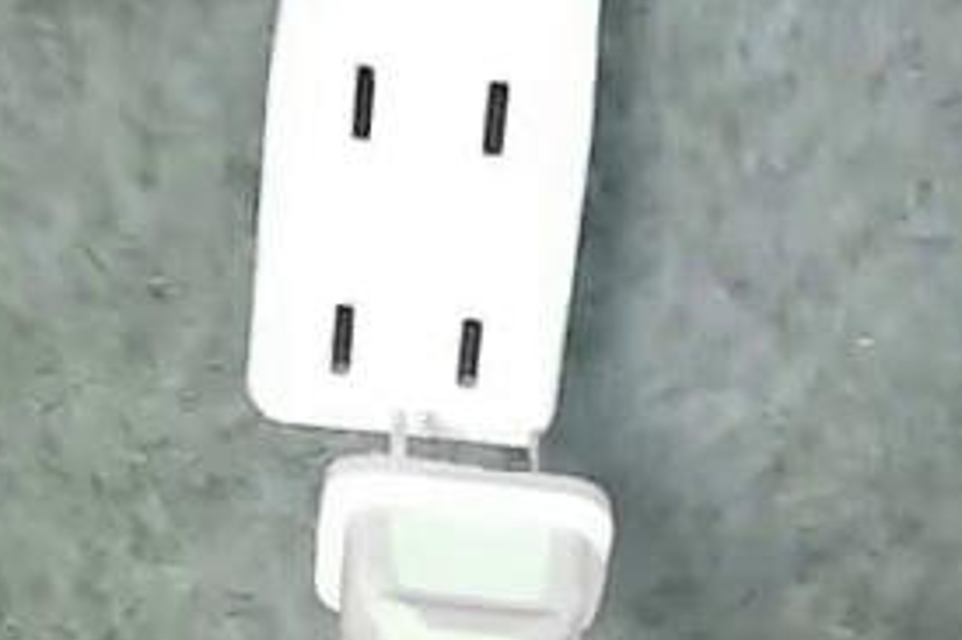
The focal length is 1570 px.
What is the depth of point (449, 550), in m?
0.138
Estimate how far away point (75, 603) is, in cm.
18.6
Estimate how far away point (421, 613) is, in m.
0.133
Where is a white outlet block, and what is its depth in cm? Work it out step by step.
Location: (425, 155)
Opposite edges: (268, 106), (588, 138)
Size in pixels = sqrt((588 - 268)^2 + (138 - 106)^2) = 322 px
Physical size: about 2.9 cm
Distance = focal length * physical size / size in pixels = 1570 * 2.9 / 322 = 14.1 cm
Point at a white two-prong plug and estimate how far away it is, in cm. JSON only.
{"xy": [460, 585], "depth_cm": 13.6}
